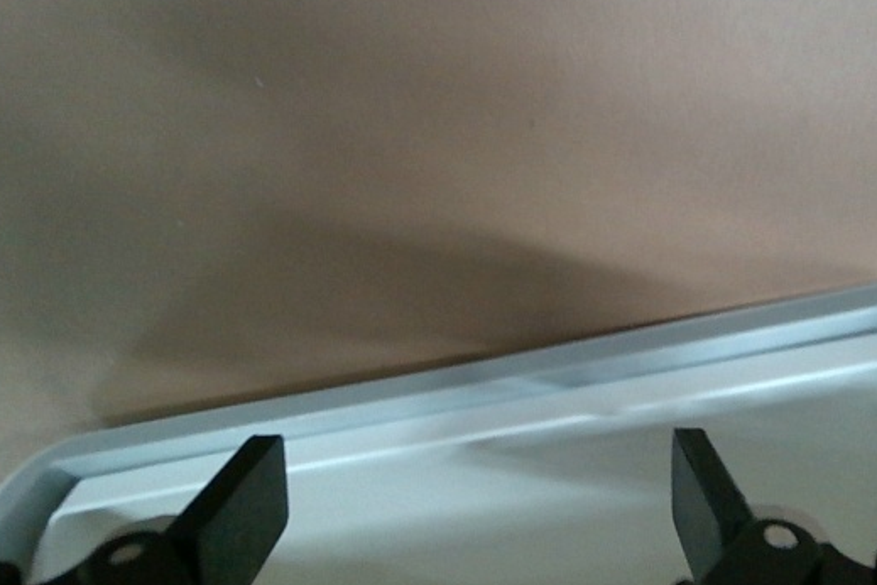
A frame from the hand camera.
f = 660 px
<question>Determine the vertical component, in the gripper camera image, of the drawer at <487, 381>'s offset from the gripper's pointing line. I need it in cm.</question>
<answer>up by 0.8 cm</answer>
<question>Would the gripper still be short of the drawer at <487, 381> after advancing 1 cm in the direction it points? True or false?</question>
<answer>true</answer>
